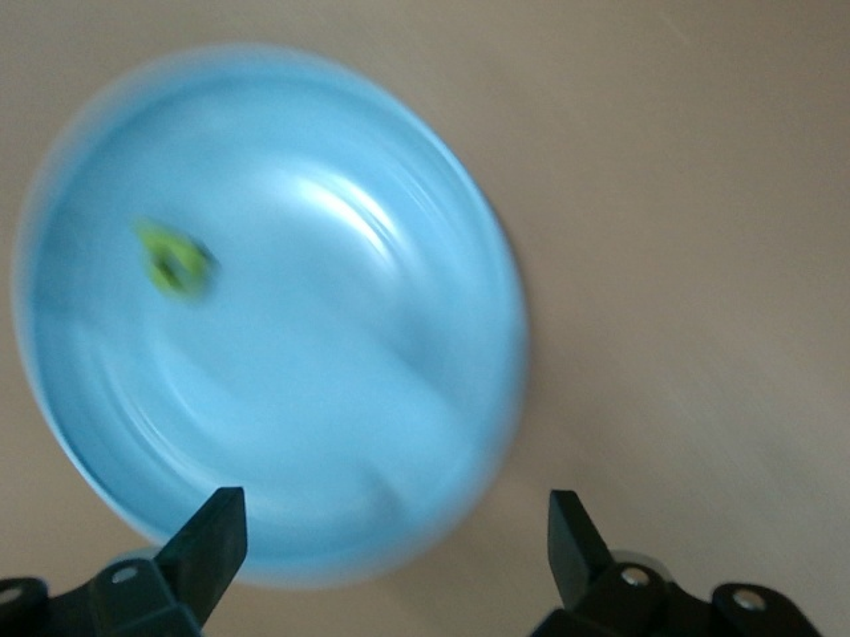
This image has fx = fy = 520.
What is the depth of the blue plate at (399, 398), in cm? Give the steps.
Actual size ≈ 23.2 cm
Edges: (110, 95), (431, 543)
Size in the image = √((431 − 110)² + (543 − 95)²) = 551 px
Depth = focal length × actual size / size in the image = 520 × 23.2 / 551 = 21.9 cm
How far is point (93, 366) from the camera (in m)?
0.219
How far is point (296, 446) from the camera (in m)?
0.217
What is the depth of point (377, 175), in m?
0.195
